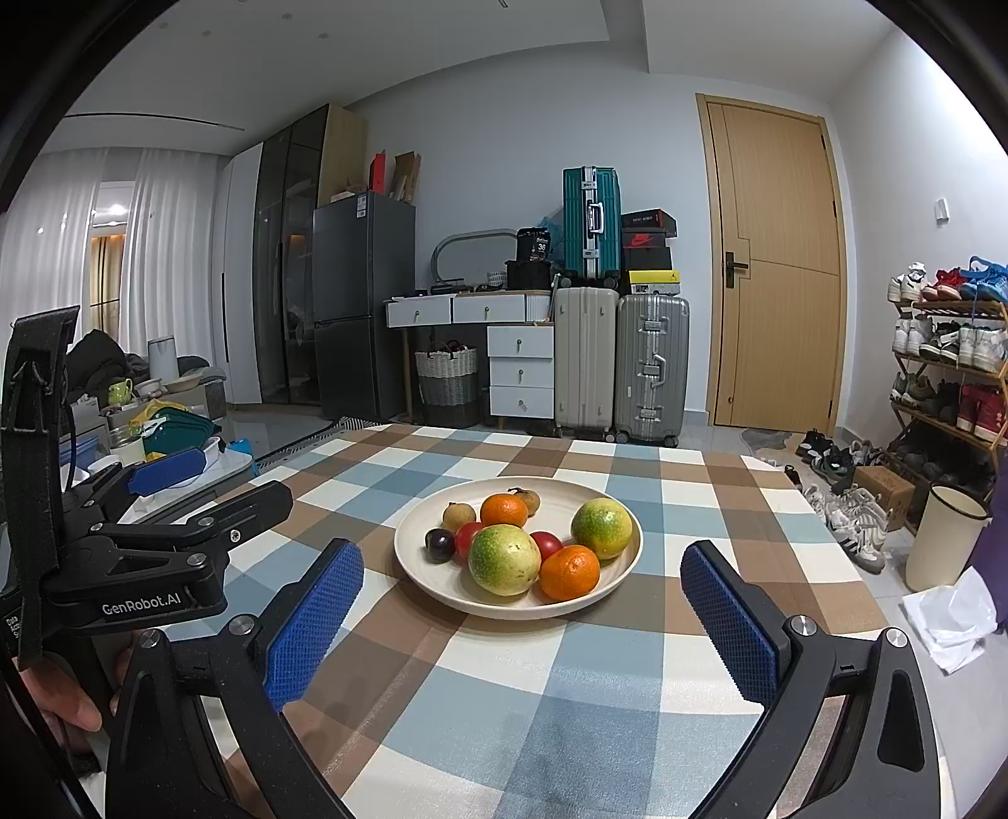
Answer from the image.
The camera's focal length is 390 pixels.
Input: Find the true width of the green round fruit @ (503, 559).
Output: 0.047 m.
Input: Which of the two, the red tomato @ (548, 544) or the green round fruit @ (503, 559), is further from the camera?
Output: The red tomato.
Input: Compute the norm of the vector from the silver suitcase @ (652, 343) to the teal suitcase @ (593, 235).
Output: 0.595 m.
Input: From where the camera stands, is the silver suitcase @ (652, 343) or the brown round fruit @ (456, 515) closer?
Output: The brown round fruit.
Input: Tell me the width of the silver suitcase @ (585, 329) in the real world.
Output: 0.295 m.
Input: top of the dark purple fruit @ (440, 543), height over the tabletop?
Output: 0.025 m.
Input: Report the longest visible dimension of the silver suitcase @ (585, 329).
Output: 0.695 m.
